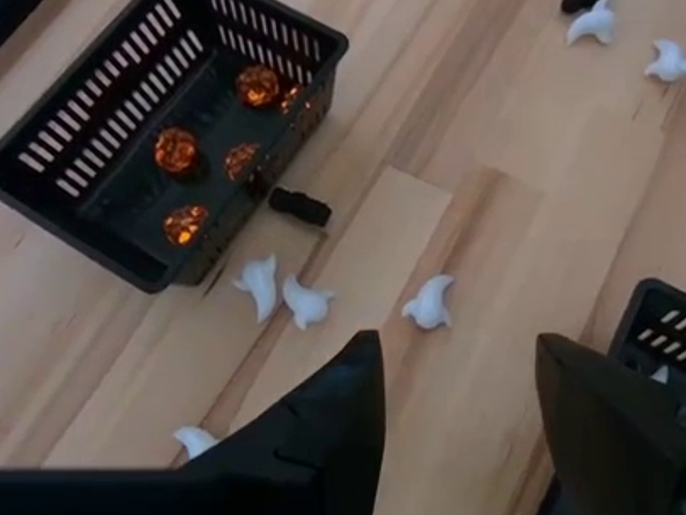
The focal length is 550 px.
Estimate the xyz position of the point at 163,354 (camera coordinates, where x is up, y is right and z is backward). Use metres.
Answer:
(-0.050, -0.090, -0.293)

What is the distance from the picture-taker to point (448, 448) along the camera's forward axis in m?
0.26

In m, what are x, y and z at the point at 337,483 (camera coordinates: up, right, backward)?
(-0.027, 0.000, -0.067)

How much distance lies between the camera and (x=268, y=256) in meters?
0.30

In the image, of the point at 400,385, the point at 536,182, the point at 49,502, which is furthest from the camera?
the point at 536,182

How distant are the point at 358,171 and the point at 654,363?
185 millimetres

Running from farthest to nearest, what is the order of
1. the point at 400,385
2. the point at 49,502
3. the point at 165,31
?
the point at 165,31
the point at 400,385
the point at 49,502

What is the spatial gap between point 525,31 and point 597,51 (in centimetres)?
4.5

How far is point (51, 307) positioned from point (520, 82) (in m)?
0.29

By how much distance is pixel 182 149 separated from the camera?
1.039 ft

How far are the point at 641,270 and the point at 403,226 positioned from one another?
12.8 centimetres

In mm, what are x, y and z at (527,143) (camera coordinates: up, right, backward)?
(65, 105, -303)

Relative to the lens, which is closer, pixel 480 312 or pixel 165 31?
pixel 480 312

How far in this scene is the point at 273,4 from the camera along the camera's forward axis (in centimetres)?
29.1

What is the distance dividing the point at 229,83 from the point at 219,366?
0.17 meters

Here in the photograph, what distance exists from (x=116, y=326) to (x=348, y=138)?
159mm

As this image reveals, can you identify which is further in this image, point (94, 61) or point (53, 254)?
point (53, 254)

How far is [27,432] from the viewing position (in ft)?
0.95

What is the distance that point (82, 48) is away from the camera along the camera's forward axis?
365 millimetres

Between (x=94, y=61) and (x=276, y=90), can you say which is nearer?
(x=94, y=61)

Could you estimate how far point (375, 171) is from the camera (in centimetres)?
31.0

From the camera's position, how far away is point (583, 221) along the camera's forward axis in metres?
0.28

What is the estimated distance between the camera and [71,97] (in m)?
0.29
